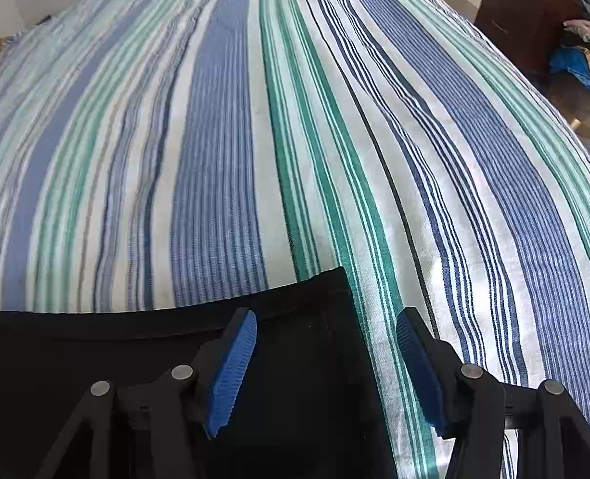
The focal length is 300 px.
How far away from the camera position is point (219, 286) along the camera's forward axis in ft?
0.484

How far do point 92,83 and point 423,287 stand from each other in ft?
1.220

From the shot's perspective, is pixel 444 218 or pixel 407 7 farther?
pixel 407 7

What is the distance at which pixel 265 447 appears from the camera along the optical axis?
4.44 inches

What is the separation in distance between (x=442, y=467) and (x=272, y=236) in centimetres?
15.3

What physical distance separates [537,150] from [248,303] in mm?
243

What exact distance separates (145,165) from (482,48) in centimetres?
35.9

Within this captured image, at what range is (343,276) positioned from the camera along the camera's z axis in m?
0.144

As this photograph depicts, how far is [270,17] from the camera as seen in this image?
260mm

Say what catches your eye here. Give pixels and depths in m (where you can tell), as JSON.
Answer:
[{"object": "leg hems", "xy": [364, 413], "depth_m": 0.117}, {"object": "dark dresser", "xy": [527, 9]}, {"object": "bedspread", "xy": [249, 122], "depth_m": 0.190}]

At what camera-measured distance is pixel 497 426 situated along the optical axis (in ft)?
0.152

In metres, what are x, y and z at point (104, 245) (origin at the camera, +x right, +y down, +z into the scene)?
(-0.122, 0.004, 0.161)

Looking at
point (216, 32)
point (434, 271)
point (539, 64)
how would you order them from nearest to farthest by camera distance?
point (434, 271) → point (216, 32) → point (539, 64)

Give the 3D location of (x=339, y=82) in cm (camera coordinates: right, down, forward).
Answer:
(3.2, -12.0, 20.3)

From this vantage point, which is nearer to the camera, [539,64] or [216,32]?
[216,32]

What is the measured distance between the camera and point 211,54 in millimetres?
233

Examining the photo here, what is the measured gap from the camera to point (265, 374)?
12.8 cm

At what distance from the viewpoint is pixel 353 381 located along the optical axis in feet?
0.407
